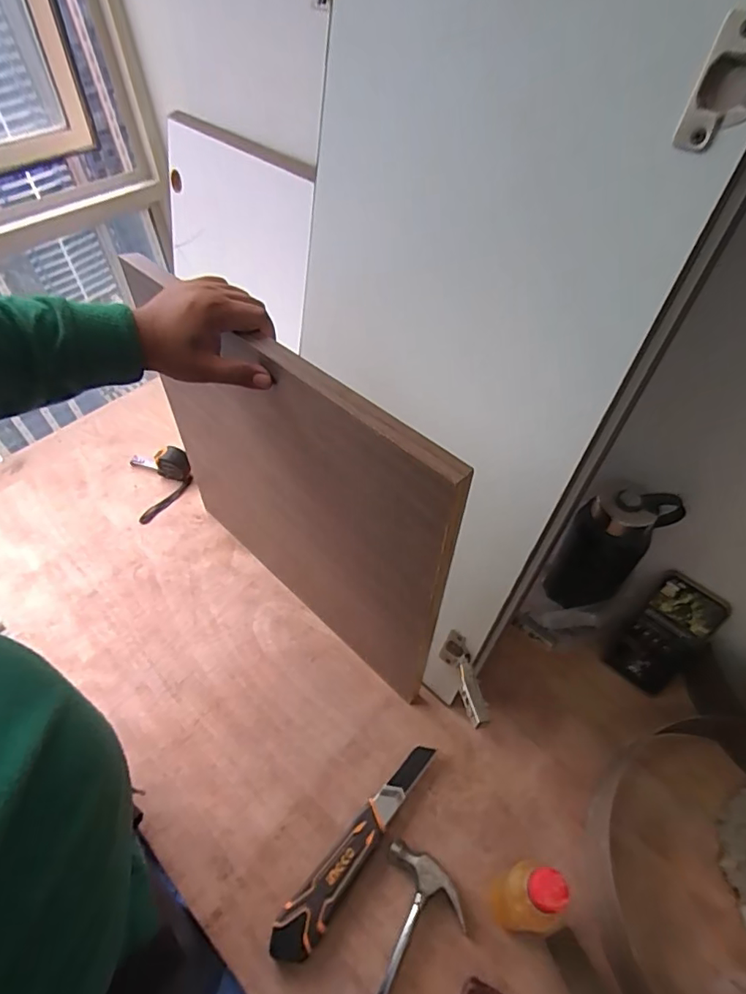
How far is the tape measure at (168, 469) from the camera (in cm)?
90.3
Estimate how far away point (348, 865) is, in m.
0.570
